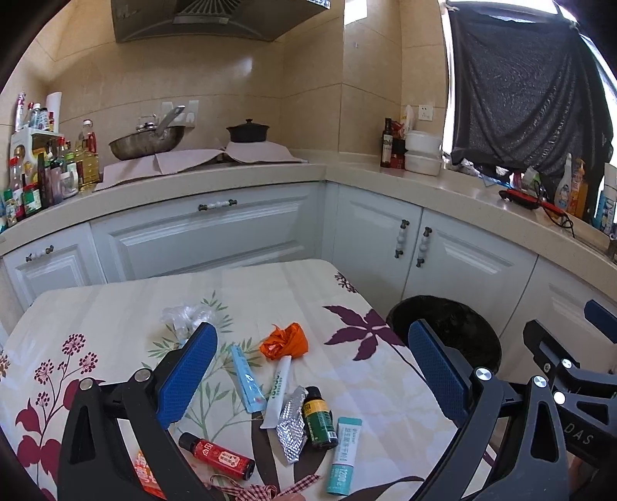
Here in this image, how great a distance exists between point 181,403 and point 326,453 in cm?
16.9

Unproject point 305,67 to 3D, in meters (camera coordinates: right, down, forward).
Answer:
(-0.031, -0.952, 0.894)

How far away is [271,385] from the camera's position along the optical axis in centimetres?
23.3

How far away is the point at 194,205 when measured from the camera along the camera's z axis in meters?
0.591

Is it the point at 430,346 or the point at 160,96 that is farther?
the point at 160,96

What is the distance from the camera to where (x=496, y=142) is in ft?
2.377

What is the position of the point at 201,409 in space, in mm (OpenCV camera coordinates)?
(-115, 159, 191)

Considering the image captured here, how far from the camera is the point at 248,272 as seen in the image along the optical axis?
0.449 meters

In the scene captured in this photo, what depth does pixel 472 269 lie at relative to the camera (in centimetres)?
49.4

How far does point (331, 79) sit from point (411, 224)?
2.396 ft

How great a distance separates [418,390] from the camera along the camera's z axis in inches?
8.80

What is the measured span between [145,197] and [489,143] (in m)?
1.324

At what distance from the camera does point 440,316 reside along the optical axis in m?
0.495

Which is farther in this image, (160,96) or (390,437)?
(160,96)

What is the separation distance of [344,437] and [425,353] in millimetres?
159

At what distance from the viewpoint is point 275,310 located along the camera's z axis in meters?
0.352

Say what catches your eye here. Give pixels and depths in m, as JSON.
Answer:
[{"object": "orange wad", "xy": [285, 340], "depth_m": 0.266}, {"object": "white tube", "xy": [278, 389], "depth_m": 0.215}, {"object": "counter", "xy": [115, 198], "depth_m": 0.427}, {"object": "dark green bottle", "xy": [317, 417], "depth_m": 0.183}, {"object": "light blue tube", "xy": [246, 379], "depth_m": 0.227}, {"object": "teal tube", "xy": [343, 454], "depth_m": 0.161}]

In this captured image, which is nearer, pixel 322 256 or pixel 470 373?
pixel 470 373
